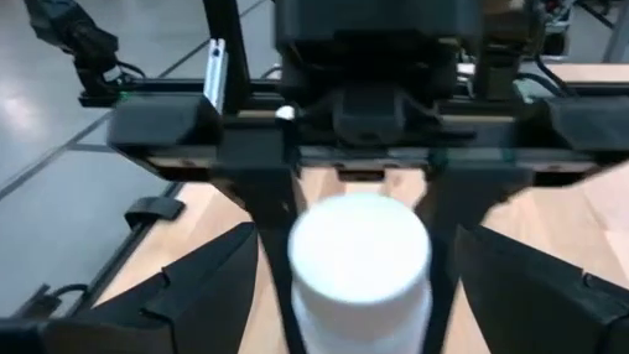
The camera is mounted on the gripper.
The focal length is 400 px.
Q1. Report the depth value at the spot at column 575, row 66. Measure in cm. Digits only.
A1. 61.3

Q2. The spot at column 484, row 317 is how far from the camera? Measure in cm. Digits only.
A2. 9.1

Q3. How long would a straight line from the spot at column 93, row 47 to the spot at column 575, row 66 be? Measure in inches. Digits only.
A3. 29.2

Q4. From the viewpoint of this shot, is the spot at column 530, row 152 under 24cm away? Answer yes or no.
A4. yes

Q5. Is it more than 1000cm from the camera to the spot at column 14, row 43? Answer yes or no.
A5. no

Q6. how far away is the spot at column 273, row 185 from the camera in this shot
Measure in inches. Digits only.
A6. 5.2

